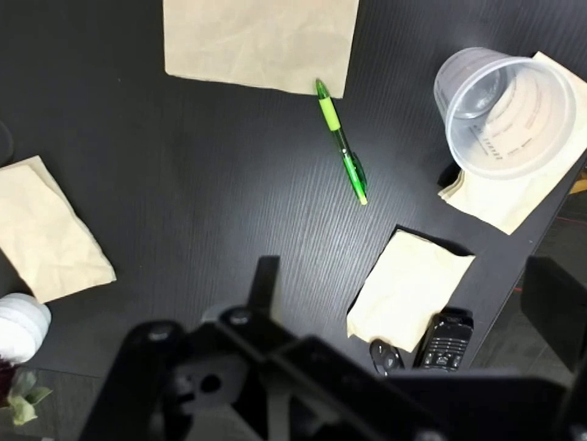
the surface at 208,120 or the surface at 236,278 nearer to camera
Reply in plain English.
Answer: In the comparison between the surface at 208,120 and the surface at 236,278, the closer to the camera is the surface at 208,120.
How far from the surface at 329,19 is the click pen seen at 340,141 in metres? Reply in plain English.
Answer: The real-world distance between the click pen seen at 340,141 and the surface at 329,19 is approximately 0.112 metres.
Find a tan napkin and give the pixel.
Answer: 257,42
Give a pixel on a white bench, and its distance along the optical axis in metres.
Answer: This image doesn't seem to have a white bench in it.
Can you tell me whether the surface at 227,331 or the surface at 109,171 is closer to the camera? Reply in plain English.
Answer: Of the two, the surface at 227,331 and the surface at 109,171, the one nearest the camera is the surface at 227,331.
